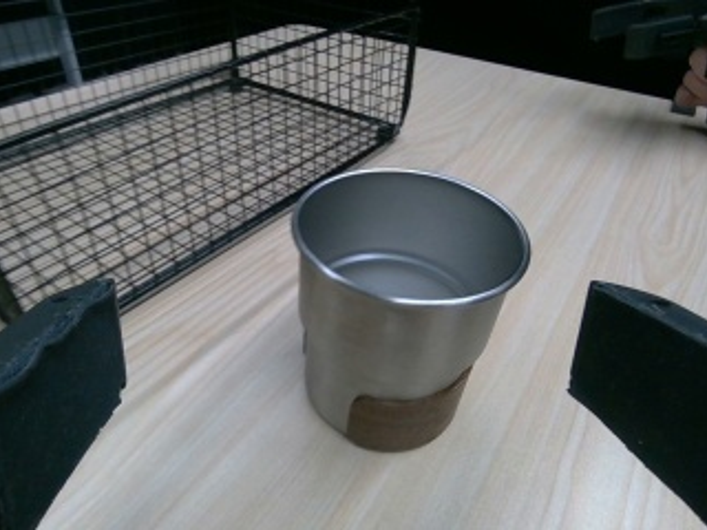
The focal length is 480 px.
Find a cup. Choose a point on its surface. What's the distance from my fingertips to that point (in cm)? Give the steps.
Where the fingertips would meet: at (348, 292), depth ≈ 11.2 cm
Cup: at (409, 301), depth ≈ 13.0 cm
Forward = object depth - fingertip depth = 13.0 - 11.2 = 1.8 cm
Right of the fingertips ≈ 1.8 cm
Down from the fingertips ≈ 0.3 cm
Straight-line distance = √(forward² + right² + down²) = √(1.8² + 1.8² + 0.3²) = 2.6 cm
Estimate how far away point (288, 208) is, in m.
0.320
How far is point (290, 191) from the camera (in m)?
0.337
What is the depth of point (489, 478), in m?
0.178
